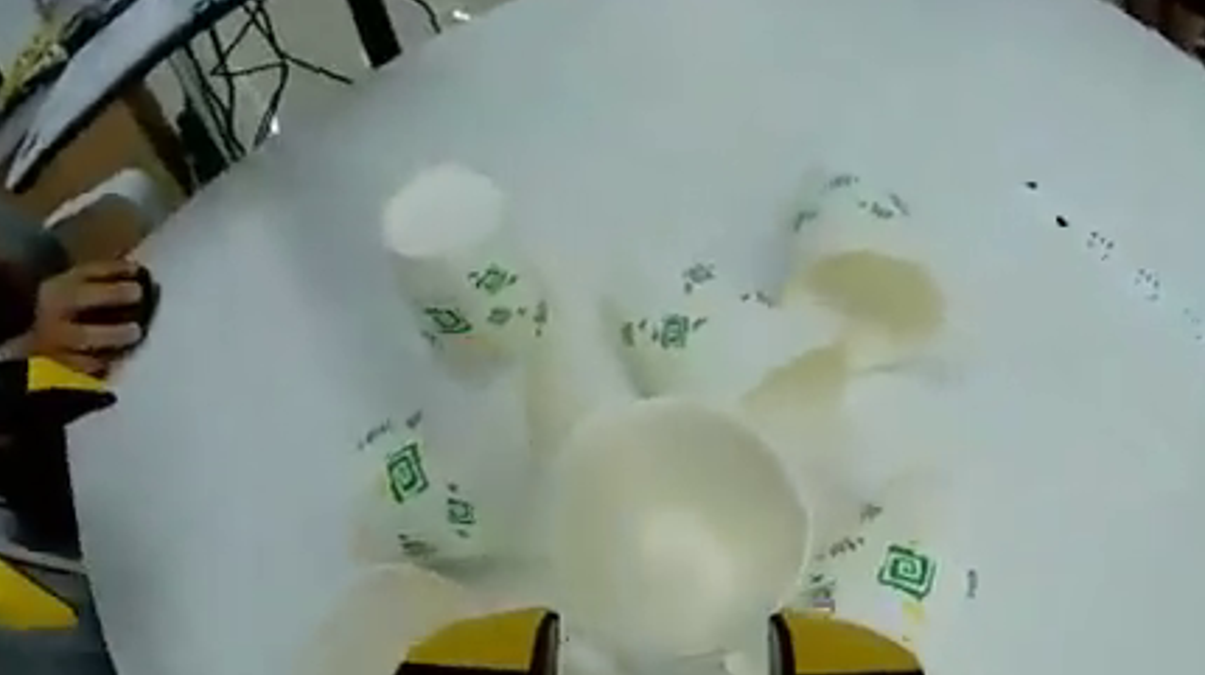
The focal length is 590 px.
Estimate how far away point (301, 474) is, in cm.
24.2
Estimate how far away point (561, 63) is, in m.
0.428
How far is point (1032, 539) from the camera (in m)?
0.212
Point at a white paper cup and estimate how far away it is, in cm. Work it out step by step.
Location: (676, 513)
Opposite edges: (552, 542), (806, 514)
Span in the image = sqrt((806 - 552)^2 + (542 - 514)^2) = 256 px
Real span: about 6.8 cm
Distance = focal length * real span / span in the image = 590 * 6.8 / 256 = 15.7 cm
